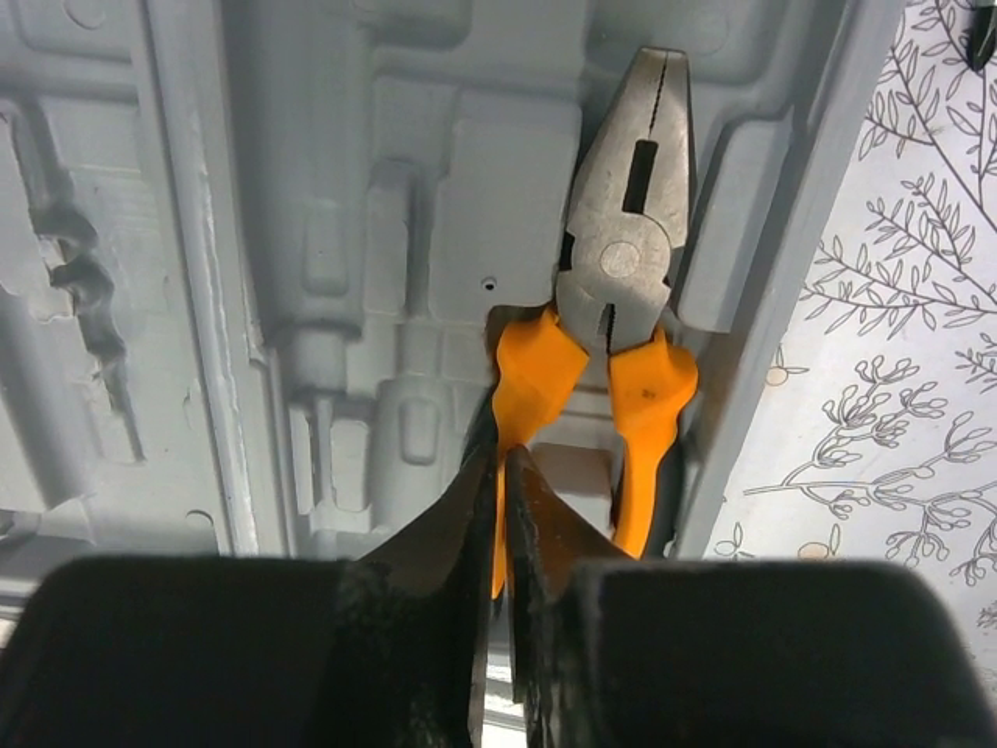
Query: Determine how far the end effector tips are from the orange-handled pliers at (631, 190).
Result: 69 mm.
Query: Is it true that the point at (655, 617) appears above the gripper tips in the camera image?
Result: No.
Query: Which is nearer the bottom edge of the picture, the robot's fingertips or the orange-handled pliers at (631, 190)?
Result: The robot's fingertips.
